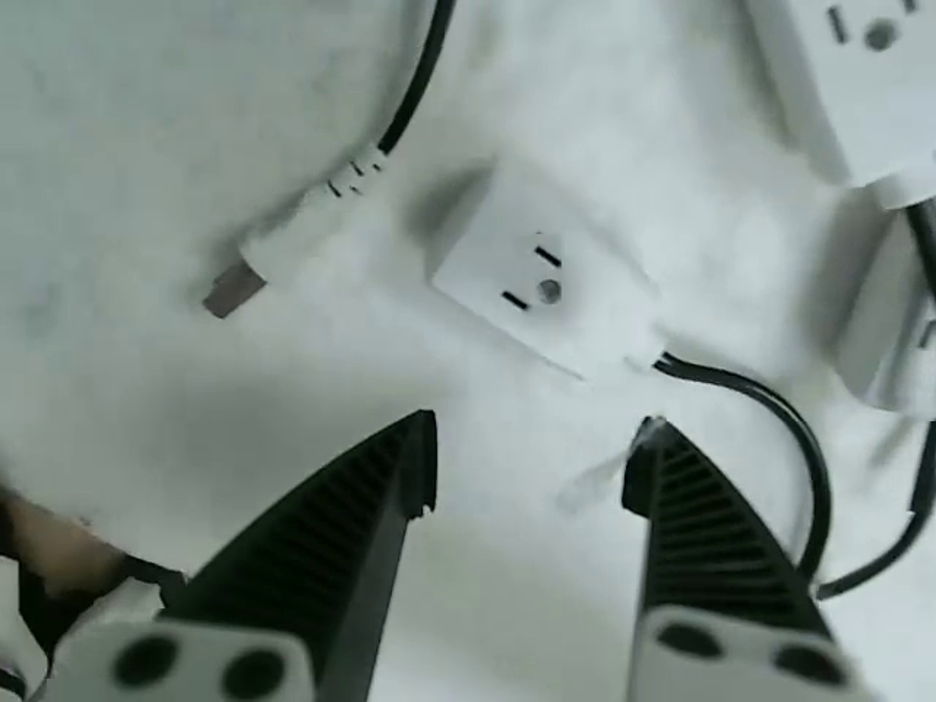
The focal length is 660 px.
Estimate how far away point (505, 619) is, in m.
0.207
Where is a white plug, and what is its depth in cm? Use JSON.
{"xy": [521, 256], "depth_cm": 14.3}
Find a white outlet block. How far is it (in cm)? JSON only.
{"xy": [853, 62], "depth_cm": 12.4}
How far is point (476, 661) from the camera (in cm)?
21.4
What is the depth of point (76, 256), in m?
0.170
